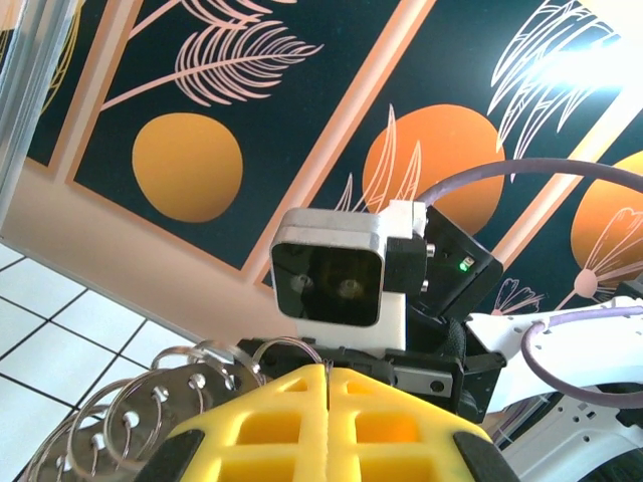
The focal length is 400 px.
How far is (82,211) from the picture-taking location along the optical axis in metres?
0.660

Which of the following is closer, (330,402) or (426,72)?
(330,402)

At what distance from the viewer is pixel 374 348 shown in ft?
0.606

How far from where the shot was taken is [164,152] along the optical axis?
626 mm

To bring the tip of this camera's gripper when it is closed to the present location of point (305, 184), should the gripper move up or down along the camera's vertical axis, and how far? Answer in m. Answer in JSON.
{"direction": "up", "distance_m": 0.129}

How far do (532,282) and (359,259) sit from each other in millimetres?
662

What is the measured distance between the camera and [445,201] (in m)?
0.647

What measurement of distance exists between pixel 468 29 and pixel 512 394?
0.498m

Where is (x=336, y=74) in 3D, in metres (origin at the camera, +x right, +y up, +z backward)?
(0.024, 0.248, -0.582)

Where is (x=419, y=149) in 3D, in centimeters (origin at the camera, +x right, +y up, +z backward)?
(15.6, 14.7, -61.9)

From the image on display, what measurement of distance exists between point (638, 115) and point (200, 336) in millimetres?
808

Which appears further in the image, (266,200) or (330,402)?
(266,200)

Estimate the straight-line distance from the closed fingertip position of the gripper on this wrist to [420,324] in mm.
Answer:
168

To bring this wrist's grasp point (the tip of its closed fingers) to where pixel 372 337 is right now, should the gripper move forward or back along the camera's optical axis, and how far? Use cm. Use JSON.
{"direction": "forward", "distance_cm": 8.6}

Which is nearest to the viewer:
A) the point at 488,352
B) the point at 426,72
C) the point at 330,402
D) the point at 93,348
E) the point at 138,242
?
the point at 330,402

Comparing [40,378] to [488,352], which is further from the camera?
[40,378]

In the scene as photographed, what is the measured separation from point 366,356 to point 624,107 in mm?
650

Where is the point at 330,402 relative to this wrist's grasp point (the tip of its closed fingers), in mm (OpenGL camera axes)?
(1, 5, 20)

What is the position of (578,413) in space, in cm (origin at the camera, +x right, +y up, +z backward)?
(26.0, -17.1, -39.5)

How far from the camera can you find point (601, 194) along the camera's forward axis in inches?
25.14

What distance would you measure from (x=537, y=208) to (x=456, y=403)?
0.571 m

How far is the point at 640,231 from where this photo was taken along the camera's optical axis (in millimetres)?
660

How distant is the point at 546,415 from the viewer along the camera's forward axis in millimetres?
420

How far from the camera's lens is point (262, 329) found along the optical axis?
0.737m

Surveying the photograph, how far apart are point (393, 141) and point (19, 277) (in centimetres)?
58.2

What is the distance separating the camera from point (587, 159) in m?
0.619

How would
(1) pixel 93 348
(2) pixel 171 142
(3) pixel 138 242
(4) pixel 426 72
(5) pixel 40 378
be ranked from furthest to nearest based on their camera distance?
(3) pixel 138 242 → (2) pixel 171 142 → (4) pixel 426 72 → (1) pixel 93 348 → (5) pixel 40 378
